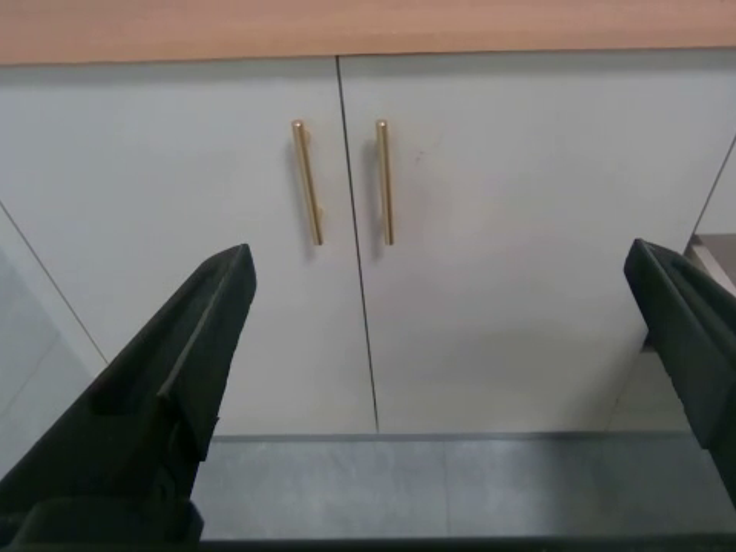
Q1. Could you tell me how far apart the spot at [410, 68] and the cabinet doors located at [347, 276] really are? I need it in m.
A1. 0.261

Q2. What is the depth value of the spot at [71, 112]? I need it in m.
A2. 0.487

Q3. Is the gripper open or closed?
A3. The gripper is open.

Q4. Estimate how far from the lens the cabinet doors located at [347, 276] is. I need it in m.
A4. 0.617

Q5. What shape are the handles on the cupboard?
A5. They are long, thin, straight bars.

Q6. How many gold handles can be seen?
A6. Two handles

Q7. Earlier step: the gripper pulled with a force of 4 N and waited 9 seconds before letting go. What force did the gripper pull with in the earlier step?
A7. 4 N

